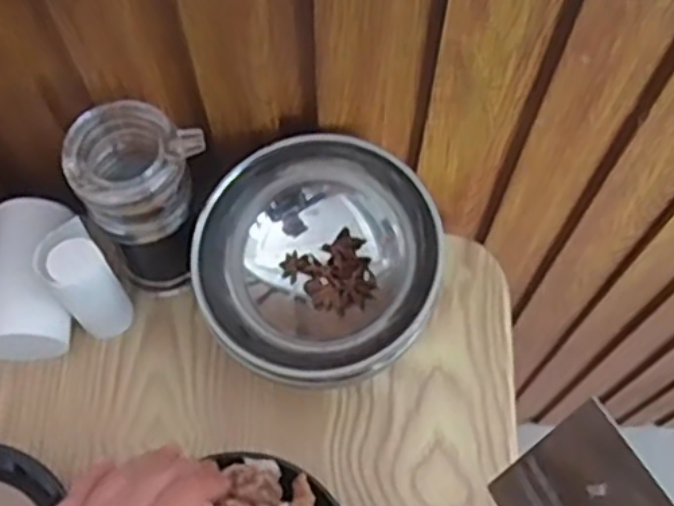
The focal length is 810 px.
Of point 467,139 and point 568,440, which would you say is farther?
point 467,139

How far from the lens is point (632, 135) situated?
0.49 meters

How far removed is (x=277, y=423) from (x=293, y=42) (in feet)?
0.77

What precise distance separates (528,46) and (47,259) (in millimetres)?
285

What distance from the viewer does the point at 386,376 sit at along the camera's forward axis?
1.715 feet

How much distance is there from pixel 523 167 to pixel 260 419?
0.23m

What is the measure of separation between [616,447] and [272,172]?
24.8 cm

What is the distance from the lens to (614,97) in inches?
17.89

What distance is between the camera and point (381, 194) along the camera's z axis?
18.61 inches

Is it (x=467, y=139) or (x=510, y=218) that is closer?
(x=467, y=139)

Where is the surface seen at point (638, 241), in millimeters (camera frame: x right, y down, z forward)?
(241, -9, 640)

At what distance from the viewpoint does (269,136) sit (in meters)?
0.49

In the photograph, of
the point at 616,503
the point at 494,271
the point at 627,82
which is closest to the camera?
the point at 616,503

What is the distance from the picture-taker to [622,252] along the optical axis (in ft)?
2.13

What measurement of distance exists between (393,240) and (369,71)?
0.10 m

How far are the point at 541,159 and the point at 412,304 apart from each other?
0.416ft

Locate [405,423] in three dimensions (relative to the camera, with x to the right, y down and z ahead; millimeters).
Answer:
(43, 108, 512)

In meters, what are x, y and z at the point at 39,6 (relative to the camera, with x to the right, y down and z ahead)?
(-0.141, -0.117, 0.392)

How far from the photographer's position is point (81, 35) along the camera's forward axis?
0.41m

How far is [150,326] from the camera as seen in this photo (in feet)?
1.76

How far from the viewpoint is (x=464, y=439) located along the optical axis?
1.674 ft

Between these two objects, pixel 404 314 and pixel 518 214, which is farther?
pixel 518 214

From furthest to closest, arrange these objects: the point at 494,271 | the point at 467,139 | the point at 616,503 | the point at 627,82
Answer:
the point at 494,271
the point at 467,139
the point at 627,82
the point at 616,503
